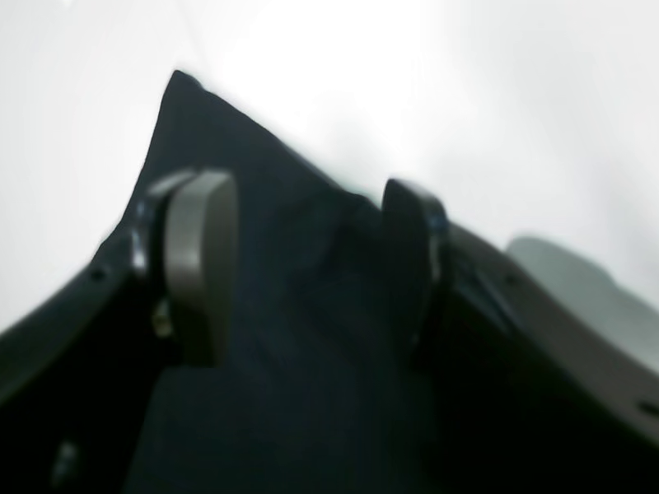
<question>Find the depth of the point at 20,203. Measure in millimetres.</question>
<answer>Roughly 430 millimetres from the viewpoint.</answer>
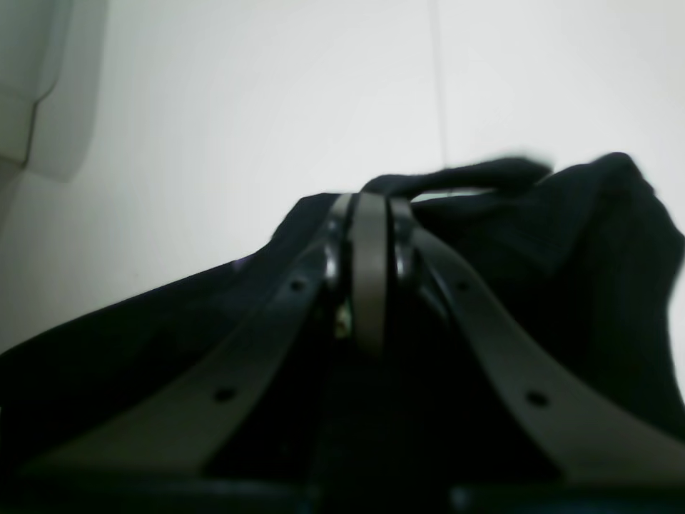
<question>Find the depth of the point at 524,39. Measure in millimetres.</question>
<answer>Roughly 221 millimetres from the viewpoint.</answer>
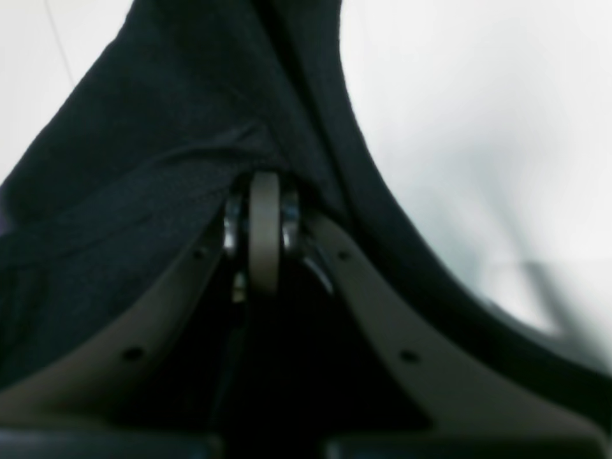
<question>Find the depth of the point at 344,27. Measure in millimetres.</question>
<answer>Roughly 109 millimetres from the viewpoint.</answer>
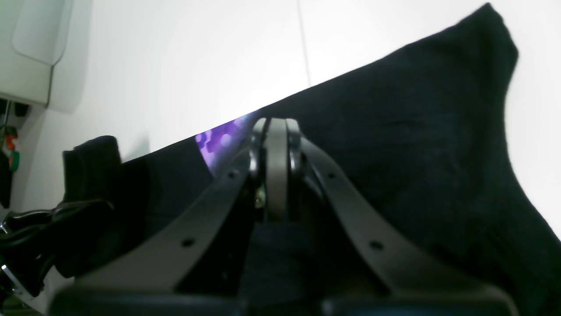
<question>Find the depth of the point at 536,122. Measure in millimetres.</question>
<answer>Roughly 140 millimetres from the viewpoint.</answer>
